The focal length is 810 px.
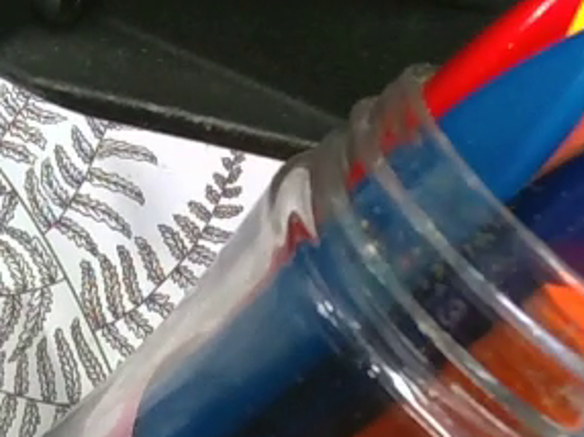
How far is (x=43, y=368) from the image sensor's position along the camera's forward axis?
0.151 meters

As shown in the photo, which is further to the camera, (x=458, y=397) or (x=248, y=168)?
(x=248, y=168)

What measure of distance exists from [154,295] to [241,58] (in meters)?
0.081

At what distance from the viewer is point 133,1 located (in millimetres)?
87

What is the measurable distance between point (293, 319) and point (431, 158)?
1.7cm

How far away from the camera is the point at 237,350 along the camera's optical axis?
0.067 metres

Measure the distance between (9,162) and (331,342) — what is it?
0.128m

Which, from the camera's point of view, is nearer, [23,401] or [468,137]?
[468,137]

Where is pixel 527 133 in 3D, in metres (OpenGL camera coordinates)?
(0.018, 0.006, -0.063)

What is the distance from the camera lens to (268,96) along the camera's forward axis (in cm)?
8.9

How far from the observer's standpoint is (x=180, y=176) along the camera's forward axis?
170 mm

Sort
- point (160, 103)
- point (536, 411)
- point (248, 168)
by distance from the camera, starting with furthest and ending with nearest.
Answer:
point (248, 168)
point (160, 103)
point (536, 411)

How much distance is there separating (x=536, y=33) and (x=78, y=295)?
0.375ft

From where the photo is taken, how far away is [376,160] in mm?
64

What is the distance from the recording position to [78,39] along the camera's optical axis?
8.7 centimetres

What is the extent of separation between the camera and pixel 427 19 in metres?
0.079

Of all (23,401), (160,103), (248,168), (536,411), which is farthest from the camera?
(248,168)

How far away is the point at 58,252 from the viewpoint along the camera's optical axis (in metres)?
0.161

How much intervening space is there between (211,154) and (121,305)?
3.8cm

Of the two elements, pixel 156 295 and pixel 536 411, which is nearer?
pixel 536 411

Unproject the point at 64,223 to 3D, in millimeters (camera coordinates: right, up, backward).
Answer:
(-48, -1, -164)

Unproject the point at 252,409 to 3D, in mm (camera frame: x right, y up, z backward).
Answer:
(-3, -15, -65)

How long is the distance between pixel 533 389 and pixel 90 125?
0.135 m
